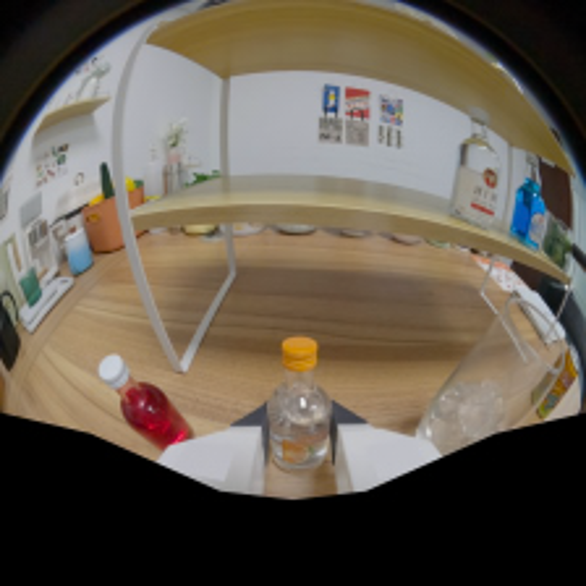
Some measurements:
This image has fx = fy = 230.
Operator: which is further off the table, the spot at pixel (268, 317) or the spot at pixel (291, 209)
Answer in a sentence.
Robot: It's the spot at pixel (291, 209).
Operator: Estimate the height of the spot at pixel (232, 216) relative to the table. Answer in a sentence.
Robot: It's 6.0 inches up.
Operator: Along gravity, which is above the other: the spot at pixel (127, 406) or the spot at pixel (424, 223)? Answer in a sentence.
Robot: It's the spot at pixel (424, 223).
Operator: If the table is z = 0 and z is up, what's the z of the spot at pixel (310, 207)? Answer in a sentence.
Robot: It's 6.2 inches up.
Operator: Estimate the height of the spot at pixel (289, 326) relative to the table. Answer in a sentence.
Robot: Its height is 0.0 inches.
